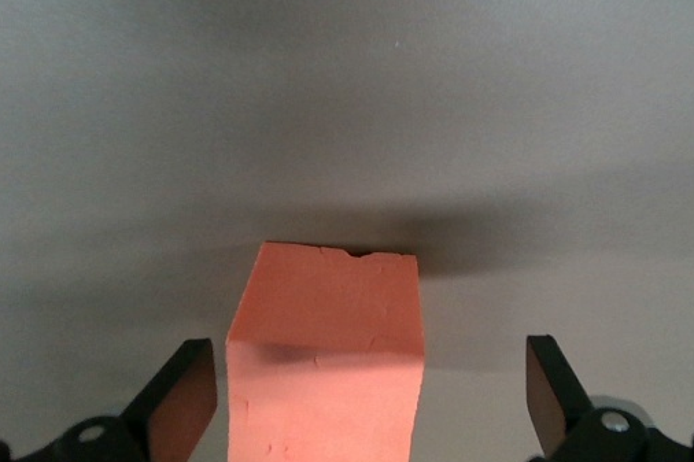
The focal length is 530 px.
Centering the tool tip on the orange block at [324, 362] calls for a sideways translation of 15 mm left.
